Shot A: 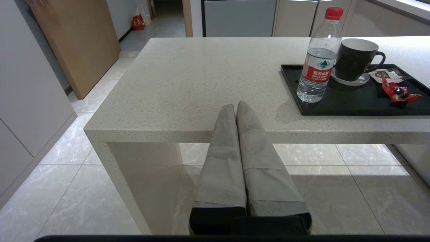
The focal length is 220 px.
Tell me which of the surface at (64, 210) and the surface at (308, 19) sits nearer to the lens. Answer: The surface at (64, 210).
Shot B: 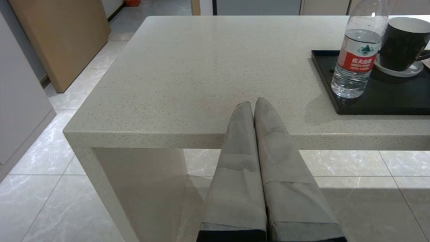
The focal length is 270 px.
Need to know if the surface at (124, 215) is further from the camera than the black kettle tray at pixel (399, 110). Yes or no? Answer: Yes.
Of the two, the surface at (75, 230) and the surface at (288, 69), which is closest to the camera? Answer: The surface at (288, 69).
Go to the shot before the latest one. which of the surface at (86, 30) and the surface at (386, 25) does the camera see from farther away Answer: The surface at (86, 30).
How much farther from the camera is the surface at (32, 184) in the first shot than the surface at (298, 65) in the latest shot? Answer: 0.75 m.
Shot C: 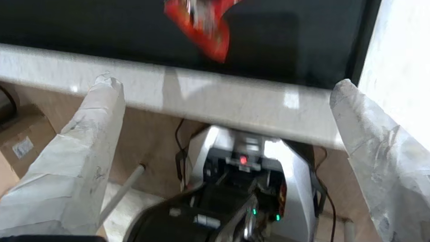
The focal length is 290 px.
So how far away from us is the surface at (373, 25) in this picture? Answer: 0.16 m.
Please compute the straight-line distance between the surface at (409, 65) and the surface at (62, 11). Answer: 0.25 m.
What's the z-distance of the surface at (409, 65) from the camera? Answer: 0.16 m.
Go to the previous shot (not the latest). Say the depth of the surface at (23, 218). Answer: 1.37 m.
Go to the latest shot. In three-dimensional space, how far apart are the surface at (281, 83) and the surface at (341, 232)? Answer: 1.36 m.
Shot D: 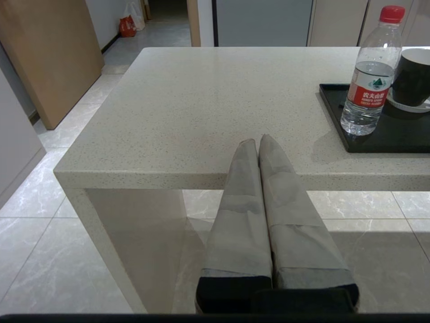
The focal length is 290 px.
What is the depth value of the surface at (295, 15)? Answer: 1.93 m.
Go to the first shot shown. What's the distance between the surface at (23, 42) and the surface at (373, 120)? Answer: 1.90 m.
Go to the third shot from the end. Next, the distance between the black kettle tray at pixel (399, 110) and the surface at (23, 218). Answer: 1.63 m.
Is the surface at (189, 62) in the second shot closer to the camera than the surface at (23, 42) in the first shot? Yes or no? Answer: Yes.
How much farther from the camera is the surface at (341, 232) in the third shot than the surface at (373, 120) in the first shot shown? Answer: 0.84 m.
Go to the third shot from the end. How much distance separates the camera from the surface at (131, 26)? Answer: 3.46 m.
